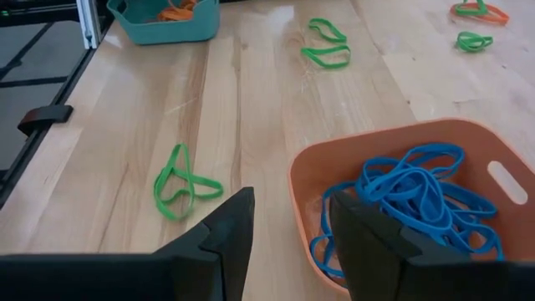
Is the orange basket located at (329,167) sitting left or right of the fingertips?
right
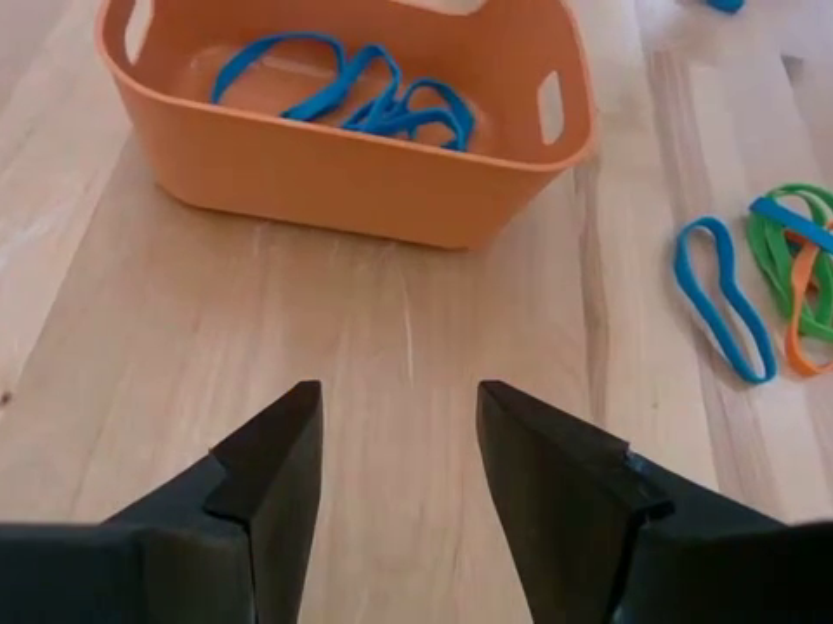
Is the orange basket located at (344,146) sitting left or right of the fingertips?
left
